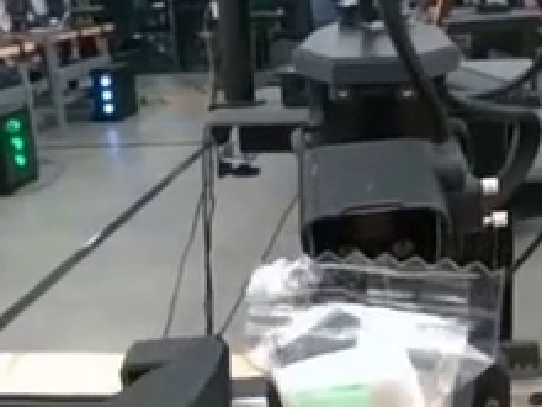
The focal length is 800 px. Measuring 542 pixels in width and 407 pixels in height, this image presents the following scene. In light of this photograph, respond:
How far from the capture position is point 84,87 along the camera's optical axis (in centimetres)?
637.1

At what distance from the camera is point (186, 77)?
21.617ft

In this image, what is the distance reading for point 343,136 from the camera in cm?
31.4

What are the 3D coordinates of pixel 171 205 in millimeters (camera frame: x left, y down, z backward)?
(561, 17, -4612)

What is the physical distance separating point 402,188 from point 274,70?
101.7 centimetres

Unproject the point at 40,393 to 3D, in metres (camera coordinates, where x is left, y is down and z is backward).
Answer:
(0.187, 0.155, -0.658)

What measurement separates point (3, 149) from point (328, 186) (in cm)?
518.8

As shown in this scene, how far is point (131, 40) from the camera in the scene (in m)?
6.381

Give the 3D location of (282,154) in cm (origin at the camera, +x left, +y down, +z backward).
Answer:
(-2.0, -7.6, -125.4)

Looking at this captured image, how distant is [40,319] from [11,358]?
2.523m

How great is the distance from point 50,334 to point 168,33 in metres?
3.742

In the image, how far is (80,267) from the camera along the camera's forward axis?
3701 millimetres

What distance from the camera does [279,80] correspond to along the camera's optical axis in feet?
4.098

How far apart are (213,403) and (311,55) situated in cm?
24.3

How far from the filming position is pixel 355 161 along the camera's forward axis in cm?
28.6

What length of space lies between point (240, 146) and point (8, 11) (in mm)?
5187

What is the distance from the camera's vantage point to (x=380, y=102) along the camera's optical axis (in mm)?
310

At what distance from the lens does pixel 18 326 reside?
122.71 inches
